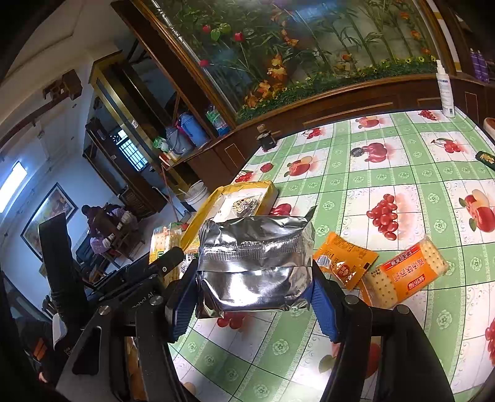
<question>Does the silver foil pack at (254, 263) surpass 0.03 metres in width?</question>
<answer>Yes.</answer>
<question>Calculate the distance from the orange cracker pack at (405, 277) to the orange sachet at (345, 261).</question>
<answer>Roughly 0.087 metres.</answer>
